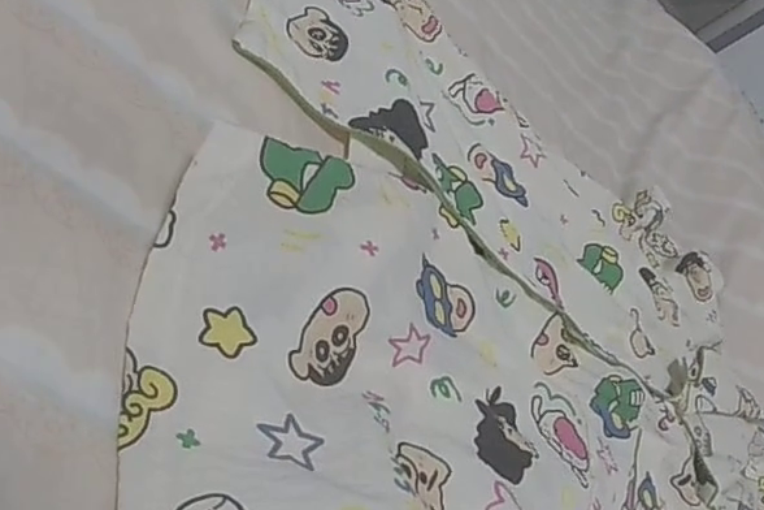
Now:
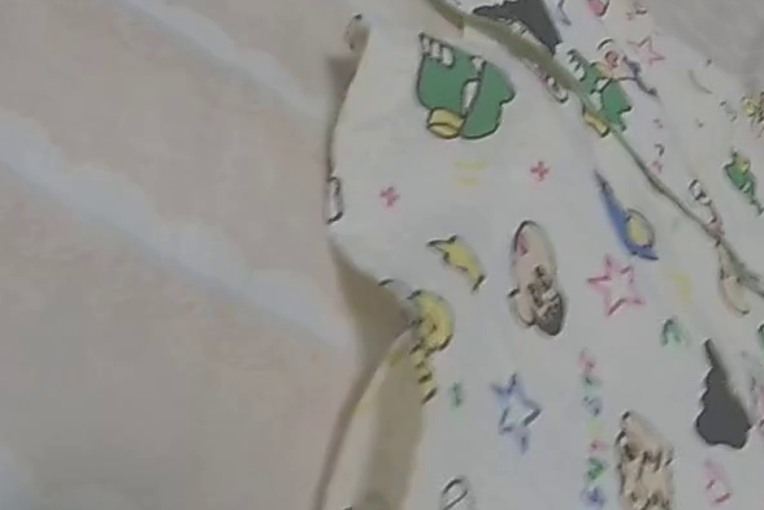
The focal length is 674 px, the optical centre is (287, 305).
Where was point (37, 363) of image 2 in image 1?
out of view
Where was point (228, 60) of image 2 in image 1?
[133, 219]
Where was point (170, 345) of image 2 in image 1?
[79, 475]
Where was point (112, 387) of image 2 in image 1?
out of view
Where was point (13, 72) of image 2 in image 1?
out of view
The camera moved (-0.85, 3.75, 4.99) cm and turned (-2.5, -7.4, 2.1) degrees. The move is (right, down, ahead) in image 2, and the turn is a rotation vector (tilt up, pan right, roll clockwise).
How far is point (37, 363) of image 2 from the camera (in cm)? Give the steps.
In image 1: out of view, so can't triangulate
Depth ≈ 15.1 cm
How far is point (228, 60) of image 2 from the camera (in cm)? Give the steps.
In image 1: (133, 219)
Lens distortion: too large to triangulate
Depth ≈ 21.7 cm
